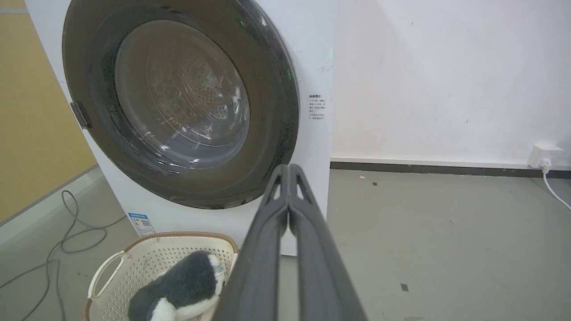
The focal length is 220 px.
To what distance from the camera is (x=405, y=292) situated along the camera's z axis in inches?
21.82

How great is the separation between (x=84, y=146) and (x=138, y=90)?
0.844 meters

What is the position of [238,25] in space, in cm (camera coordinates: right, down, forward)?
(-7.0, -20.2, 32.2)

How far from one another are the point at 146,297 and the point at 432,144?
1081 millimetres

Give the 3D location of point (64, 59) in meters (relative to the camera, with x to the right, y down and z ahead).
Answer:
(-0.432, -0.198, 0.400)

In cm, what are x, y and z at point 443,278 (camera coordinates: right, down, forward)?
(43.0, 32.2, 57.5)

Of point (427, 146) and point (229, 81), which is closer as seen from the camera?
point (229, 81)

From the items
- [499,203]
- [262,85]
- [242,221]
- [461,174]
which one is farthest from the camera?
[461,174]

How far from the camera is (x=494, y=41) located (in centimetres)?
68.2

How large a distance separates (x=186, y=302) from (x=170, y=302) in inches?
1.29

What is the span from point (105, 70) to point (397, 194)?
0.986 m

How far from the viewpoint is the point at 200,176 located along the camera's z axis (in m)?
0.501

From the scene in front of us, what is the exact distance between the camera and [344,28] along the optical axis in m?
0.733

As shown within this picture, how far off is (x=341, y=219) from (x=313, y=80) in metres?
0.562

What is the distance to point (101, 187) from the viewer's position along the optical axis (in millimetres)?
1056

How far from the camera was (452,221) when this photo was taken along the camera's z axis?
2.430 ft

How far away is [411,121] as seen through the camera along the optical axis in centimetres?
86.6

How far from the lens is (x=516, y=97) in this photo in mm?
757

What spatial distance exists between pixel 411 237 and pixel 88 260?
3.465 ft

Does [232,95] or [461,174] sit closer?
[232,95]

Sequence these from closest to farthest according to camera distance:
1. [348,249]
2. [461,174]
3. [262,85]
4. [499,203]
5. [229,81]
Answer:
[262,85] → [229,81] → [348,249] → [499,203] → [461,174]

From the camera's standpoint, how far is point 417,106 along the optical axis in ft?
2.729

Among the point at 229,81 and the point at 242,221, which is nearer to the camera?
the point at 229,81
